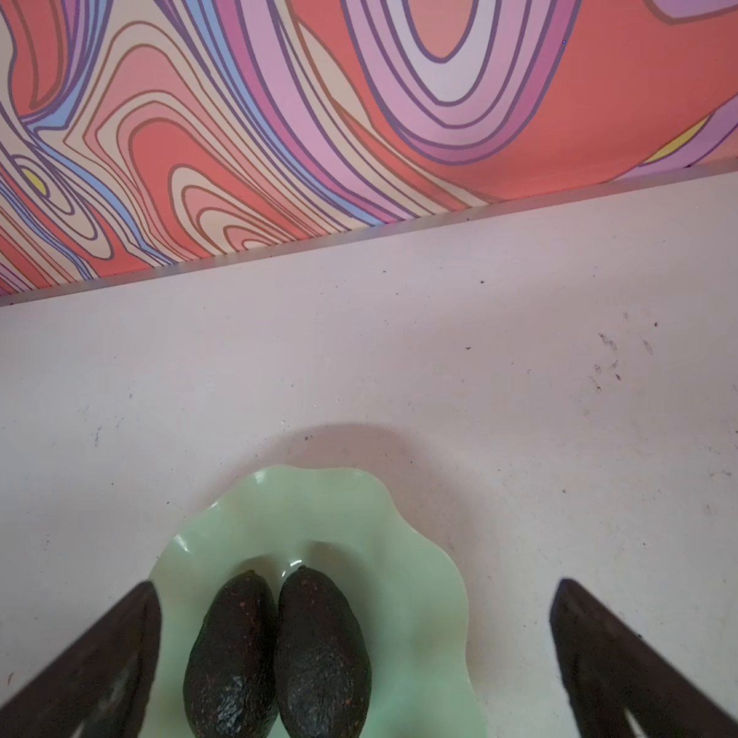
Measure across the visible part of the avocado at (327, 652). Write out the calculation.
Physical span ≈ 5.4 cm
Opposite edges: (275, 652), (367, 652)
Span in the image = 367 − 275 = 92 px
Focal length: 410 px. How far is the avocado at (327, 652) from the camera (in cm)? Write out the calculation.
Distance from the camera = focal length × physical span ÷ span in the image = 410 × 5.4 ÷ 92 = 24.1 cm
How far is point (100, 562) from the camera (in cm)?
37.2
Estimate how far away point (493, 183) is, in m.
0.44
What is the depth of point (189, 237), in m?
0.54
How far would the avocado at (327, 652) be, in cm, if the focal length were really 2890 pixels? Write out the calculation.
Distance from the camera = focal length × physical span ÷ span in the image = 2890 × 5.4 ÷ 92 = 169.6 cm
